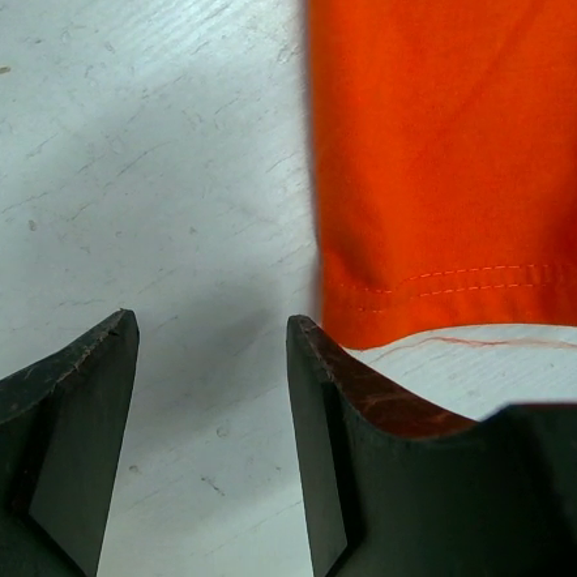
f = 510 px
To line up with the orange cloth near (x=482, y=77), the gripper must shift right.
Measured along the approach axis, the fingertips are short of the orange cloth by five centimetres.
